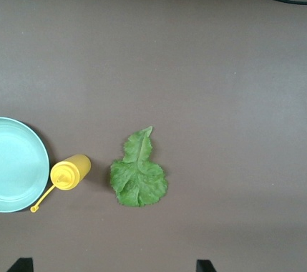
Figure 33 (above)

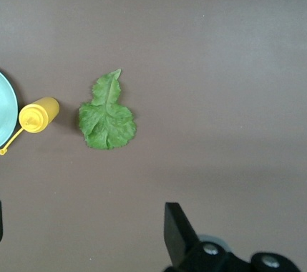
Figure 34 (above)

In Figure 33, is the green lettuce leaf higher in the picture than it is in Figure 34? No
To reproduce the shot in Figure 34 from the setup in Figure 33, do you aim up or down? Down
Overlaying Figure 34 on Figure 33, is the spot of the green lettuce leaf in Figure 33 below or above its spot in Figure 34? Below
